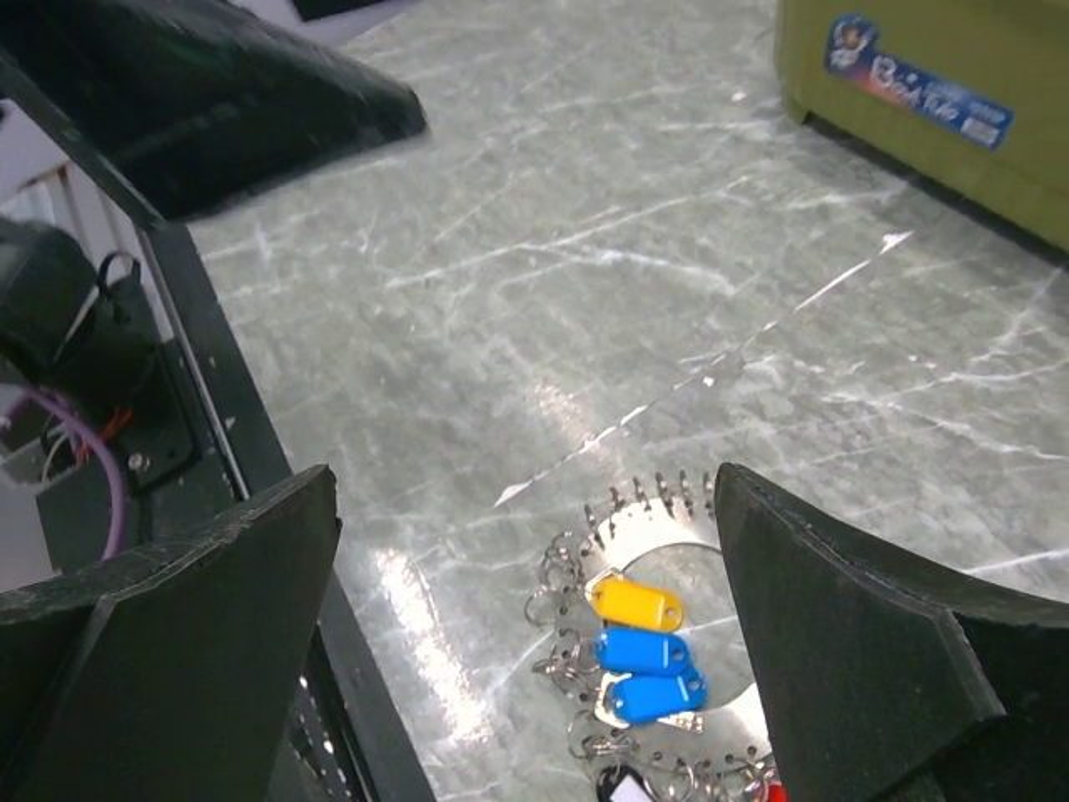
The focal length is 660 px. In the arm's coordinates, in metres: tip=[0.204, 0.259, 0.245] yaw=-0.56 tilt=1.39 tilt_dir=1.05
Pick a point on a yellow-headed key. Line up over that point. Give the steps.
Yellow-headed key: at (625, 602)
Spot straight below the gripper: (619, 642)
Offset right in the image ≈ 0.005 m
Offset up in the image ≈ 0.021 m
Image right, in the arm's axes = (cos(yaw), sin(yaw)) = (cos(-0.56), sin(-0.56)) = (0.847, -0.531)
Image up, in the arm's axes = (-sin(yaw), cos(yaw)) = (0.531, 0.847)
Move = offset right × image right + offset up × image up = 0.005 × (0.847, -0.531) + 0.021 × (0.531, 0.847) = (0.015, 0.015) m
Goal = tip + move = (0.204, 0.259) + (0.015, 0.015) = (0.219, 0.274) m
Distance to move = √(0.015² + 0.015²) = 0.021 m
Lined up already (within 0.02 m)? 0.021 ≥ 0.02, so no
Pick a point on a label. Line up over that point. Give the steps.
Label: at (856, 59)
Spot straight below the gripper: (619, 642)
Offset right in the image ≈ 0.170 m
Offset up in the image ≈ 0.325 m
Image right, in the arm's axes = (cos(yaw), sin(yaw)) = (cos(-0.56), sin(-0.56)) = (0.847, -0.531)
Image up, in the arm's axes = (-sin(yaw), cos(yaw)) = (0.531, 0.847)
Move = offset right × image right + offset up × image up = 0.170 × (0.847, -0.531) + 0.325 × (0.531, 0.847) = (0.317, 0.185) m
Goal = tip + move = (0.204, 0.259) + (0.317, 0.185) = (0.521, 0.444) m
Distance to move = √(0.317² + 0.185²) = 0.367 m
Lined up already (within 0.02 m)? 0.367 ≥ 0.02, so no
